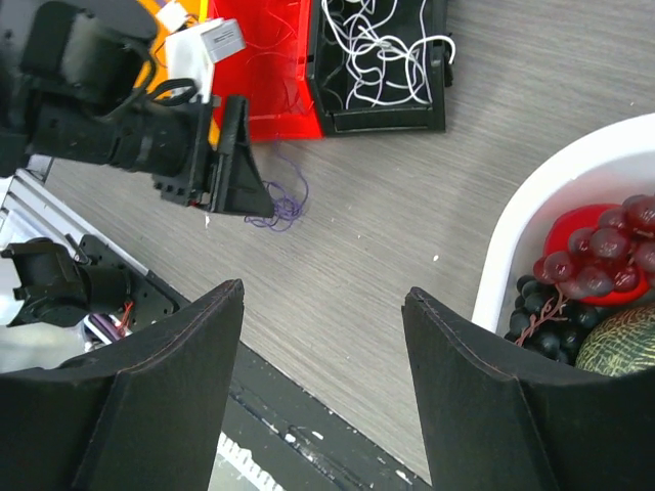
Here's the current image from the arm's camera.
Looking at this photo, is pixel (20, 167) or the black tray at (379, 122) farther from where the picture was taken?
black tray at (379, 122)
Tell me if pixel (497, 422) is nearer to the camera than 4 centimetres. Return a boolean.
False
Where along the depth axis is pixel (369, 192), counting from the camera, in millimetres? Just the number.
412
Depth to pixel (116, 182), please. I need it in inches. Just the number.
22.0
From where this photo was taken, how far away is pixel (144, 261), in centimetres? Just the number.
52.9
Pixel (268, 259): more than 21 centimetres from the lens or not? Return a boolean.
True
